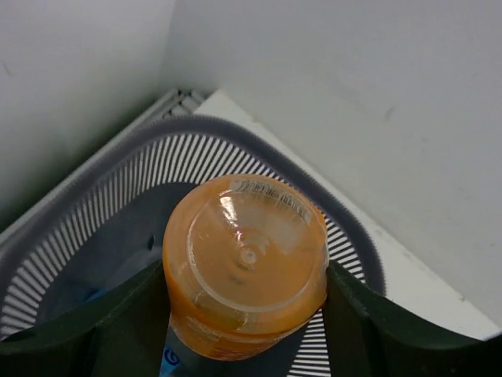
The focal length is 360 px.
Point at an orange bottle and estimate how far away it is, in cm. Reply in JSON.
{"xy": [246, 251], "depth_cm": 12.6}
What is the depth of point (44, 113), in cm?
49.9
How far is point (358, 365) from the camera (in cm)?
9.0
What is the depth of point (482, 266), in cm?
66.5
